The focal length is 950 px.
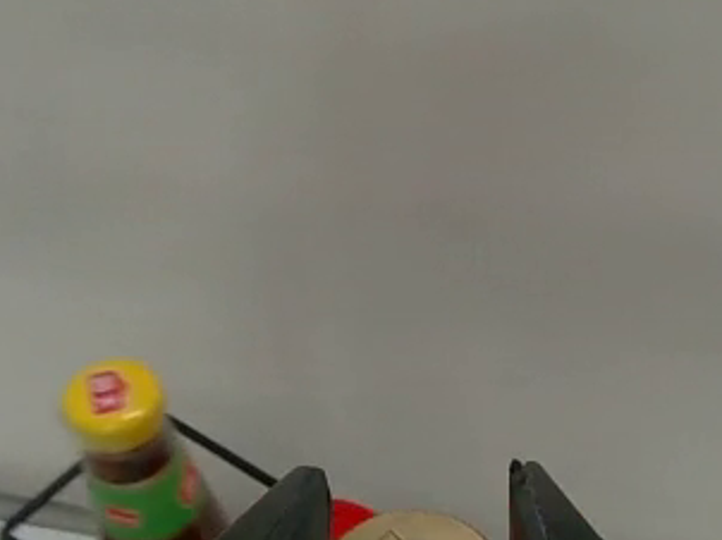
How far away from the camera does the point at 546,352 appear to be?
1.626ft

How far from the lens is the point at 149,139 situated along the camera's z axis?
0.46 meters

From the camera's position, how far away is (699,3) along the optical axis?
0.36m

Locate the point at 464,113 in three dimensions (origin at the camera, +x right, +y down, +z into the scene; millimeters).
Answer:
(46, -67, 416)

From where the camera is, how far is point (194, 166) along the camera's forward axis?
1.536 feet

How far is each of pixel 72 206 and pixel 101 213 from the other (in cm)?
1.5

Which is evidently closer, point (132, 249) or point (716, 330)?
point (716, 330)

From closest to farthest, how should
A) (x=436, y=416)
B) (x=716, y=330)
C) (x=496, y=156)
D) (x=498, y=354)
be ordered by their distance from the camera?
(x=496, y=156) → (x=716, y=330) → (x=498, y=354) → (x=436, y=416)

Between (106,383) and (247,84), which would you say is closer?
(106,383)

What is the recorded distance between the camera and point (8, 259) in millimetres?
539

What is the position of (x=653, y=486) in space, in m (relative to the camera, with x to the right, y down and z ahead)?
(0.177, 0.130, 0.548)

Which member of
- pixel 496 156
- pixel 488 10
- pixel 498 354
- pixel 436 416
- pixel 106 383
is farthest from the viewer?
pixel 436 416

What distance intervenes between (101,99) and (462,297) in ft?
0.64

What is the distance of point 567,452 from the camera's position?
544 millimetres

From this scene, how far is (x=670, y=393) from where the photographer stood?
494 mm

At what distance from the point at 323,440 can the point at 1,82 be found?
0.881 feet

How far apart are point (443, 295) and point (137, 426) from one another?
0.21m

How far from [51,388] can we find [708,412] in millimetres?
399

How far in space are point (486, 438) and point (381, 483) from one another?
0.09 m

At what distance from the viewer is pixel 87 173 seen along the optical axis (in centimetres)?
48.6

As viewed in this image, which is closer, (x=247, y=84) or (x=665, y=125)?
(x=665, y=125)

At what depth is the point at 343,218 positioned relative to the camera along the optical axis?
46.8 cm

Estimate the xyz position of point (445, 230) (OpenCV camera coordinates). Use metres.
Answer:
(0.042, -0.018, 0.458)
